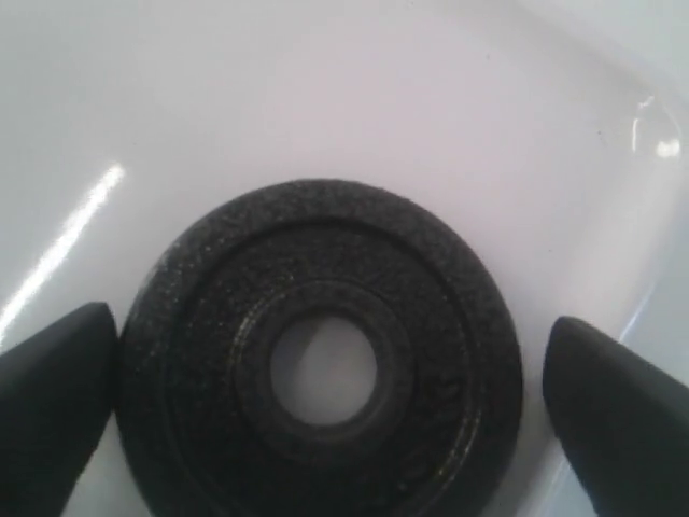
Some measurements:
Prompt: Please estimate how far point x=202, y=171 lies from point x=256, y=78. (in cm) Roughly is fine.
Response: 3

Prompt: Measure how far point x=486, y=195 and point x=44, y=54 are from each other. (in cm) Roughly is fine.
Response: 12

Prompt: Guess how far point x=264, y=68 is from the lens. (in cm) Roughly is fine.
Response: 14

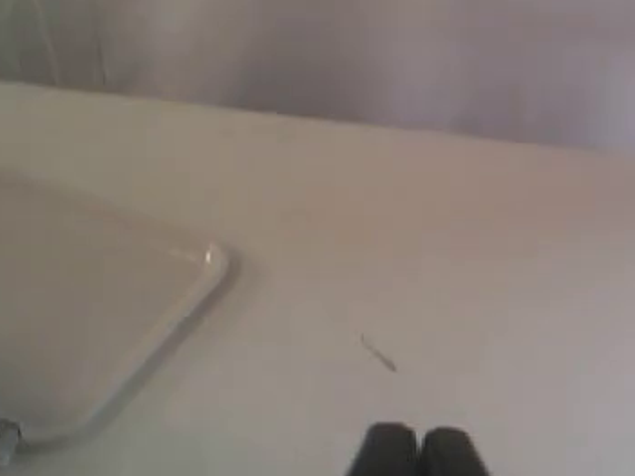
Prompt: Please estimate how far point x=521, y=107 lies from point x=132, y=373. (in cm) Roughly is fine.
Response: 41

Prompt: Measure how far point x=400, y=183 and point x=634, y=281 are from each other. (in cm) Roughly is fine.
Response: 20

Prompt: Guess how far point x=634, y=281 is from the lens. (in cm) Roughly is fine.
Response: 61

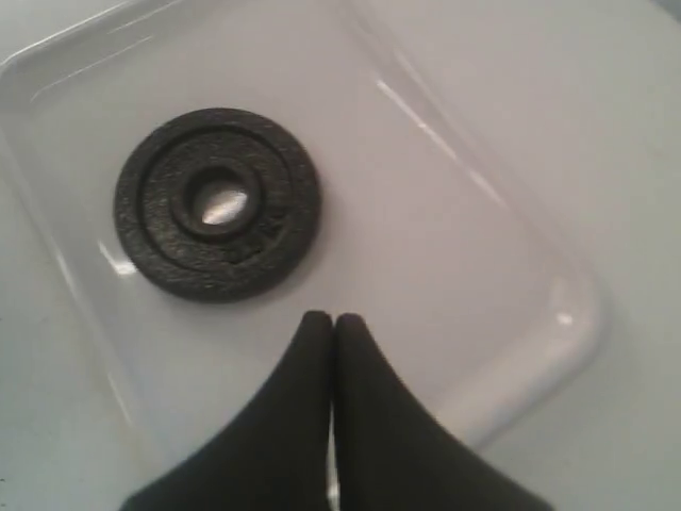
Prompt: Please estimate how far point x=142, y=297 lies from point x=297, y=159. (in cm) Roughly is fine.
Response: 10

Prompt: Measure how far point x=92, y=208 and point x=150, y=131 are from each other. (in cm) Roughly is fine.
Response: 5

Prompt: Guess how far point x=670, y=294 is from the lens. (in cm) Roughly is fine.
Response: 23

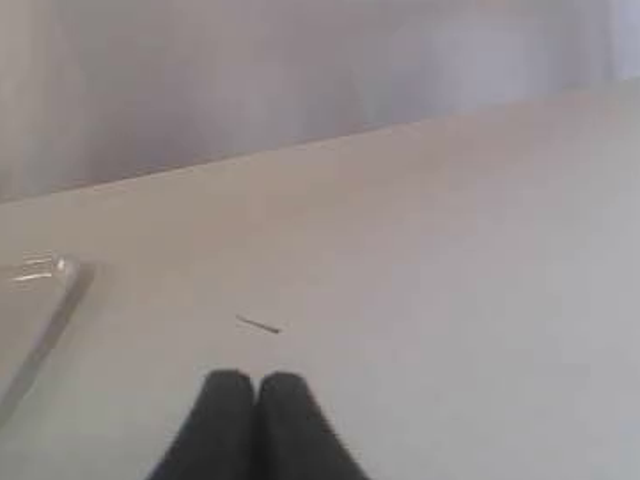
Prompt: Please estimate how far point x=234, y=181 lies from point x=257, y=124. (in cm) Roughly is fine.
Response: 9

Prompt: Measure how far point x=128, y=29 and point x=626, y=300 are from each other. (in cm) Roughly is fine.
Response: 46

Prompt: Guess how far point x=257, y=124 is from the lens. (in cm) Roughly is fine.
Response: 78

